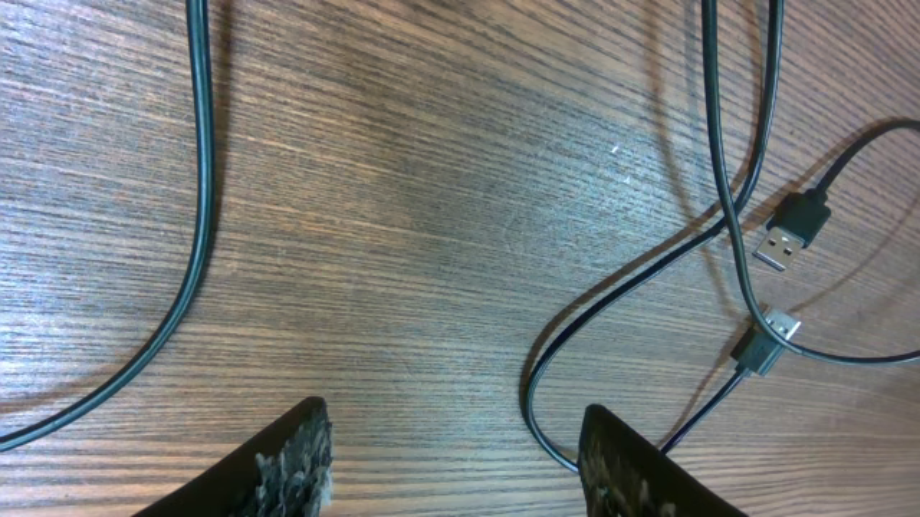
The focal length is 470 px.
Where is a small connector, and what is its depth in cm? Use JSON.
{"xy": [799, 217], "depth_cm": 17.5}
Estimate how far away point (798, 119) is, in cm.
16.4
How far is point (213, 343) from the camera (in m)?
0.120
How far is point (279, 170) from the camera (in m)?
0.109
